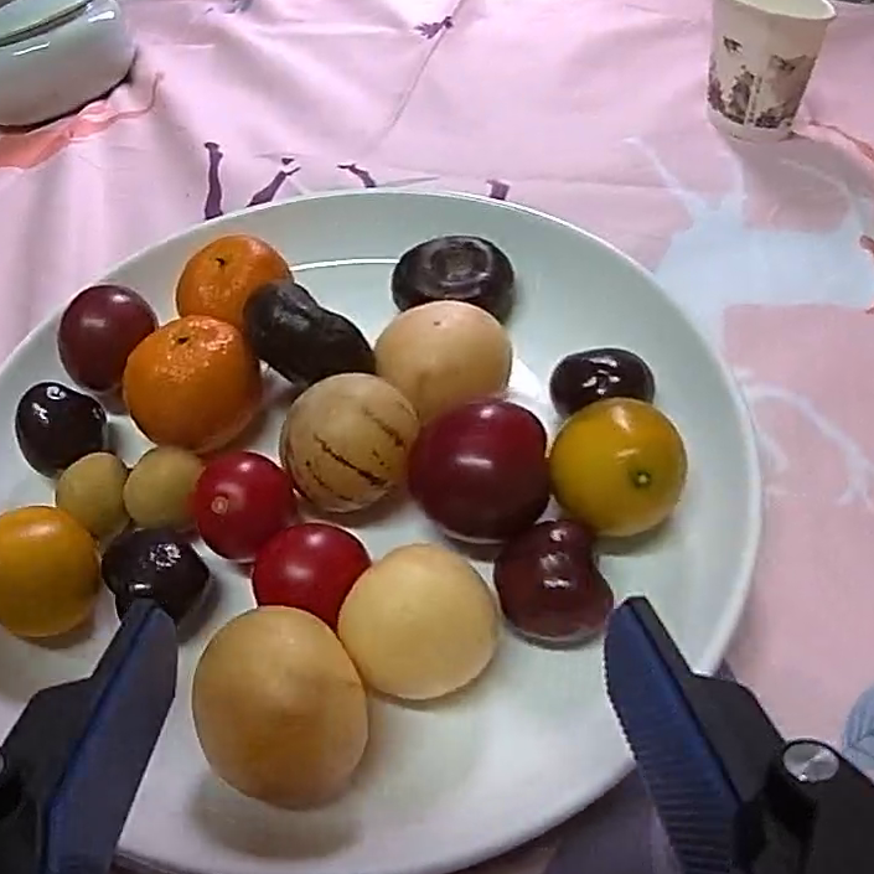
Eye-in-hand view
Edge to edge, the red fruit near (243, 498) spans 29 mm.
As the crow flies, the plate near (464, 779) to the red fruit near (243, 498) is 93 mm.
